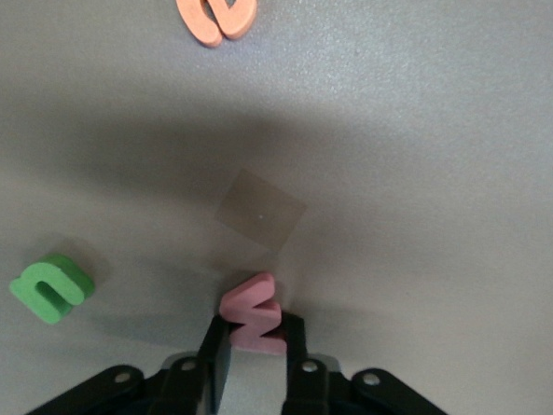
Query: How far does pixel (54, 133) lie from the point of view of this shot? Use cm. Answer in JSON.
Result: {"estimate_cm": 13.5}
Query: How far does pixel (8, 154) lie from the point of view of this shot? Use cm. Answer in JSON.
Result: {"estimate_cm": 13.7}
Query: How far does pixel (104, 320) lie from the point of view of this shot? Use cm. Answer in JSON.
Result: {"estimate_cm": 15.7}
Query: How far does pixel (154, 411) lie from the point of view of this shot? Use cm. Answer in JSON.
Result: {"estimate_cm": 9.1}
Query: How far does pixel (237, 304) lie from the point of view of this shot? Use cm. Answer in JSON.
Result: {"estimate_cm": 14.5}
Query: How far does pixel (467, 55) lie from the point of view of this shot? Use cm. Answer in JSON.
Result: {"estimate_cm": 12.6}
